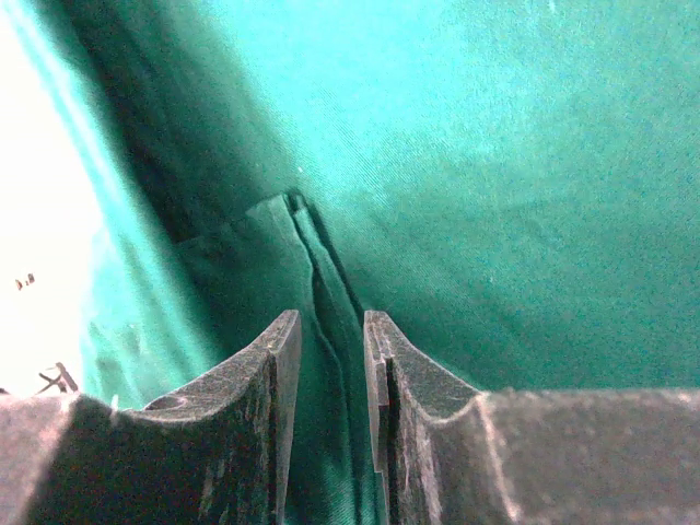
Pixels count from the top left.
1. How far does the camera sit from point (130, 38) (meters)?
0.214
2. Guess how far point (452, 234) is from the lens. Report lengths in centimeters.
12.9
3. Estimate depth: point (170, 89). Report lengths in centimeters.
20.8
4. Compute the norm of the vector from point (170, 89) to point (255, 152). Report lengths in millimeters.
67
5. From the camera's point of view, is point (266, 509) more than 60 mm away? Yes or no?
yes
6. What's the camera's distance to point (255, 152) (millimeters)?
181
